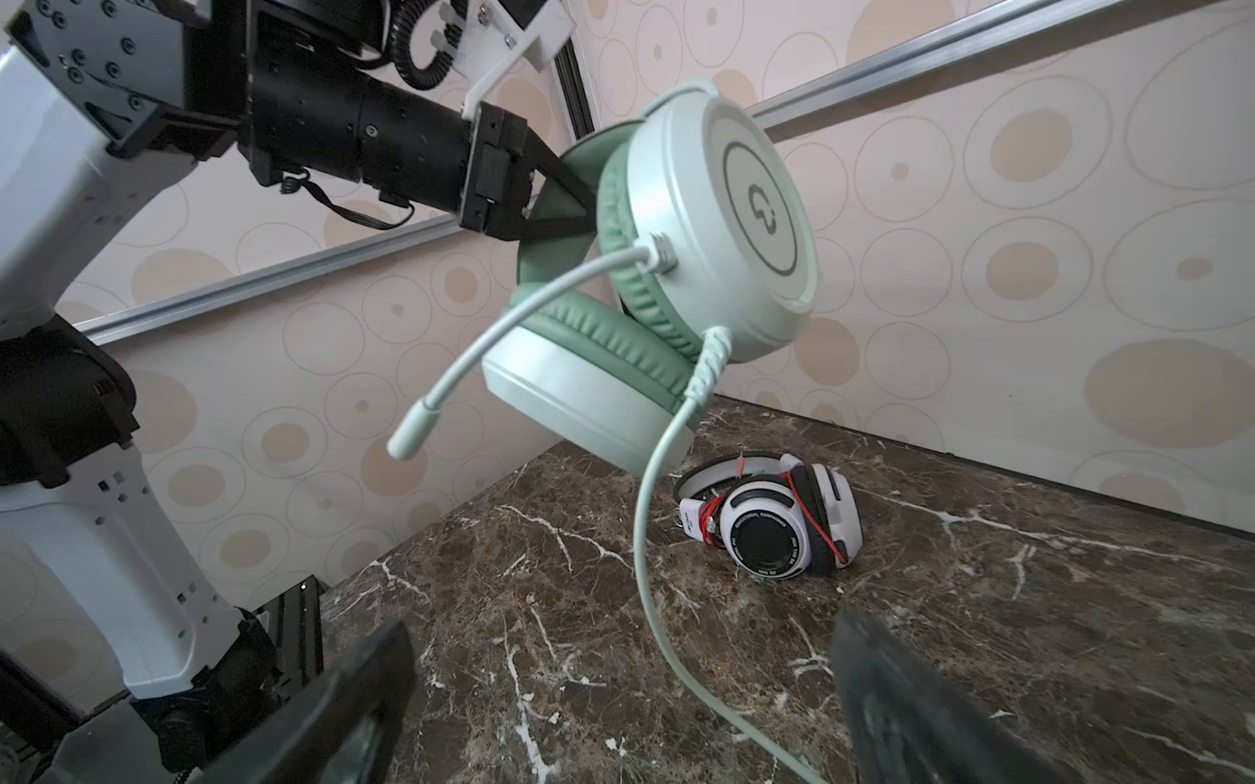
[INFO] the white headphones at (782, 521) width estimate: 18.7 cm
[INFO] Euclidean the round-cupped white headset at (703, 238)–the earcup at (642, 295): 2.8 cm
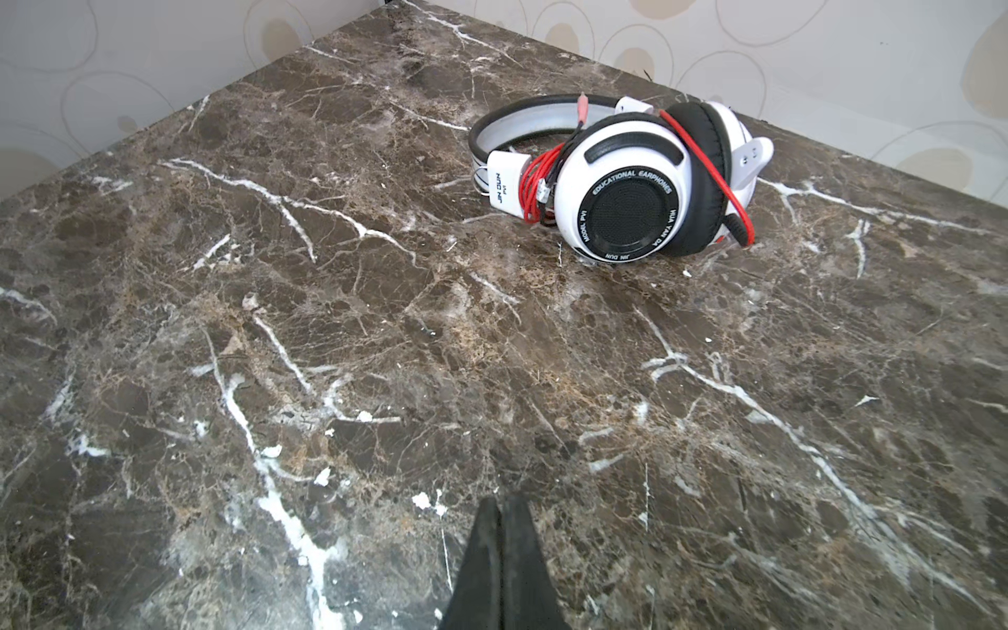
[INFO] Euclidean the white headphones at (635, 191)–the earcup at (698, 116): 6.1 cm
